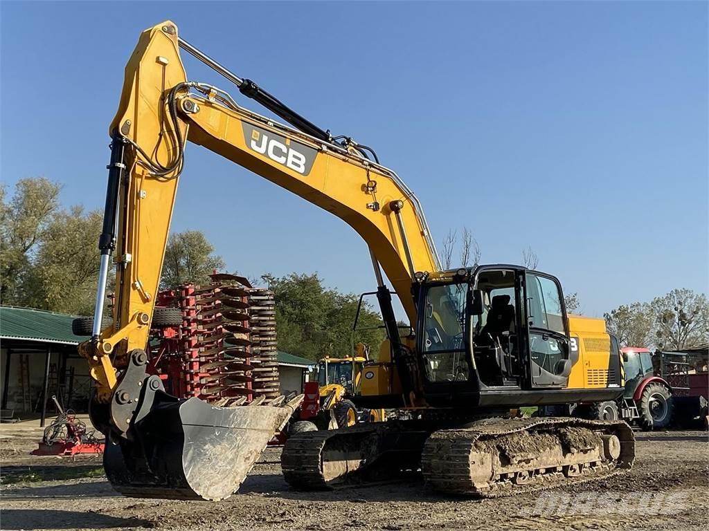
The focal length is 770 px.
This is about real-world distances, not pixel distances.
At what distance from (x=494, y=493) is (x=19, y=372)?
84.4ft

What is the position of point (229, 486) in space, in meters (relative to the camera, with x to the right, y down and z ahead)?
(-1.11, 1.97, 6.83)

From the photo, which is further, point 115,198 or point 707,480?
point 707,480

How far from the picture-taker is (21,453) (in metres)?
16.3

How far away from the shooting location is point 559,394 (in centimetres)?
994

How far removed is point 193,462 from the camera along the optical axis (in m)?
6.56

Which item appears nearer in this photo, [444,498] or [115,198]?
[115,198]

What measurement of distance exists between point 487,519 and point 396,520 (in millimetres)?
886

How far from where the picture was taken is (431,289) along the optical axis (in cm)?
970

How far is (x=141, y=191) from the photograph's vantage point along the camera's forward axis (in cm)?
738

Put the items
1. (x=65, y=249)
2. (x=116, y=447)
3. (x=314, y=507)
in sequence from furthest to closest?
(x=65, y=249) > (x=314, y=507) > (x=116, y=447)

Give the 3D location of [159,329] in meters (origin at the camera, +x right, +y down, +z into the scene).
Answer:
(-2.98, 0.98, 11.72)

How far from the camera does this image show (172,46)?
311 inches

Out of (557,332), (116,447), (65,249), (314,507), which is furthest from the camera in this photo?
(65,249)

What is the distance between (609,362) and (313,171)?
5408mm

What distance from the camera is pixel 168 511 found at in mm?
7859

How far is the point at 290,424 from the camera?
14891 millimetres

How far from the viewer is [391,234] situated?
999cm

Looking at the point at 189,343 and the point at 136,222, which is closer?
the point at 136,222

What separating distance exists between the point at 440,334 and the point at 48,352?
19.8 m

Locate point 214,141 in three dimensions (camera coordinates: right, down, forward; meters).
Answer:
(-1.50, -1.34, 8.24)

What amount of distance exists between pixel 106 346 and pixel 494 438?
474 cm

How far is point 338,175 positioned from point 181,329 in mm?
4045
